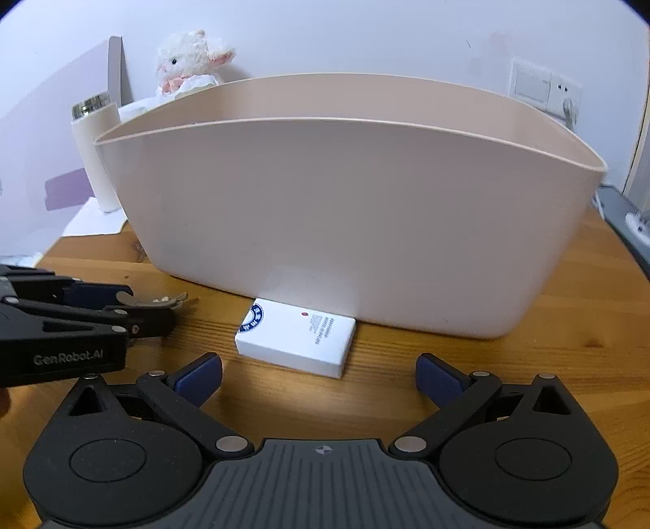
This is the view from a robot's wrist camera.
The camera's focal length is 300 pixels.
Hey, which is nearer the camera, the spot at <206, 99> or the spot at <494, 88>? the spot at <206, 99>
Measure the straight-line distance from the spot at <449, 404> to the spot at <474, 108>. 26.3 centimetres
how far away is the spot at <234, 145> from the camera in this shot 10.2 centimetres
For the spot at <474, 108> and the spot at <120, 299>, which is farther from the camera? the spot at <474, 108>
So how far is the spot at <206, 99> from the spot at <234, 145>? 20.8 centimetres
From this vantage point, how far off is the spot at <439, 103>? 22.8 centimetres
